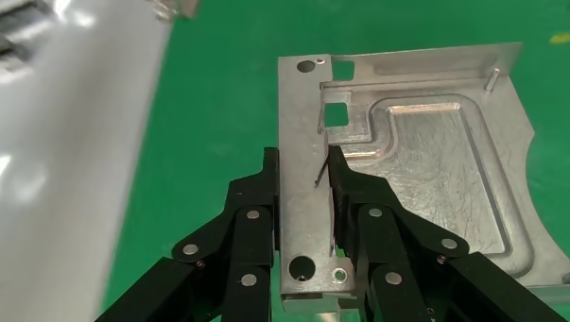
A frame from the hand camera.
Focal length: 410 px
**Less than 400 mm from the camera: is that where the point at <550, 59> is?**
Yes

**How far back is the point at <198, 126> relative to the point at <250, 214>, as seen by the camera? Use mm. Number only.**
208

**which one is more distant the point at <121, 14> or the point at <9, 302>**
point at <121, 14>

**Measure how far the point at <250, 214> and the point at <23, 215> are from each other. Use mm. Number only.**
494

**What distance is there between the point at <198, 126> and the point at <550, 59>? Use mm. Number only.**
259

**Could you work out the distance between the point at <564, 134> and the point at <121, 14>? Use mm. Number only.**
586

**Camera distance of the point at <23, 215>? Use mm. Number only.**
500

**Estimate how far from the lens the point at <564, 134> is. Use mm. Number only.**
260

